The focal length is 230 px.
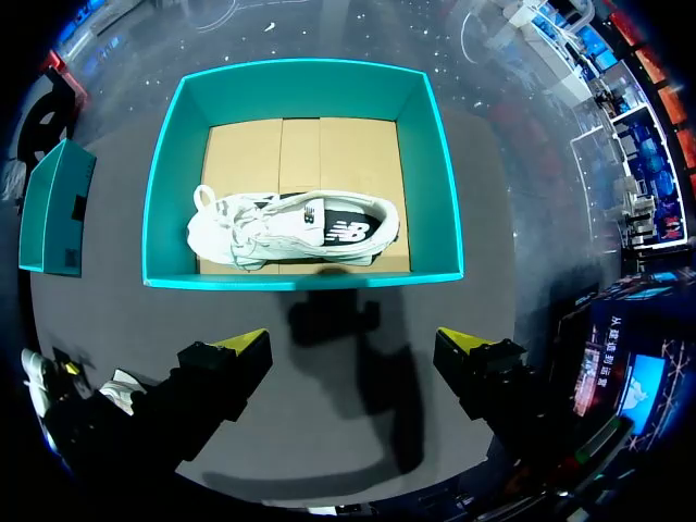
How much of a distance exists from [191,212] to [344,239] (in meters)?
0.25

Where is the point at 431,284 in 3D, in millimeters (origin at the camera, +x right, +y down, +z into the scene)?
(140, 57, 381)

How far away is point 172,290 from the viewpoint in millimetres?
305

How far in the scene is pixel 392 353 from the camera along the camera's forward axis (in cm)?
36.0

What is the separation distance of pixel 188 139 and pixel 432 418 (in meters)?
0.67

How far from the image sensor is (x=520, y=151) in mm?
1422

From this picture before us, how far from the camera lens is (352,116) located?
1.207 feet

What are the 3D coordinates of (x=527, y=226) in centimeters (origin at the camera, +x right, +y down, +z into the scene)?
(134.2, -18.7, 136.1)

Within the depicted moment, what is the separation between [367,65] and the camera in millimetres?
245

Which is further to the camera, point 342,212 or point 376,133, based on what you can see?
point 376,133

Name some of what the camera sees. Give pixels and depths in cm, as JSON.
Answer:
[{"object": "white shoe", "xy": [288, 228], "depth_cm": 24.8}]

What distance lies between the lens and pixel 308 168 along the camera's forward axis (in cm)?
35.5

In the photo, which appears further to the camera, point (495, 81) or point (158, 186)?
point (495, 81)

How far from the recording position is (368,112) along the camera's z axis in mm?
357

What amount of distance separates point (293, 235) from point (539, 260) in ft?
6.31

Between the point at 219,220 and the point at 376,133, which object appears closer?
the point at 219,220

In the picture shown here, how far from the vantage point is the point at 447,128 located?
42.1 centimetres

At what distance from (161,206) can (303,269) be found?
0.23 metres
